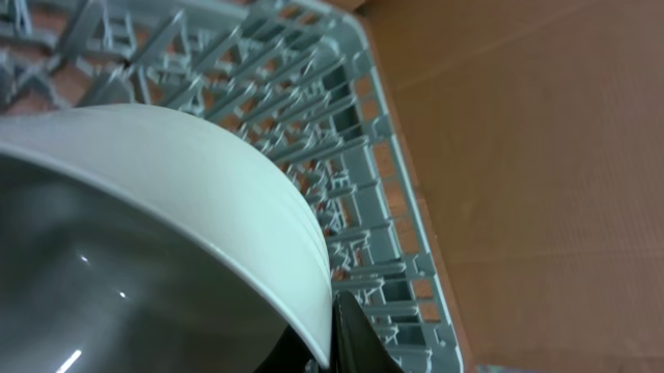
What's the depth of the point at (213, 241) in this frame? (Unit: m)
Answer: 0.063 m
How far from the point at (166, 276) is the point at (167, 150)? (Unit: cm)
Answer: 8.2 cm
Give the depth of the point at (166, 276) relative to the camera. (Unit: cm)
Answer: 13.5 cm
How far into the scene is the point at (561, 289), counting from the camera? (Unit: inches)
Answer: 22.1 in
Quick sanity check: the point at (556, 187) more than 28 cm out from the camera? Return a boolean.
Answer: true
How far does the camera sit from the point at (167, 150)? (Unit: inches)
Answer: 2.9 in
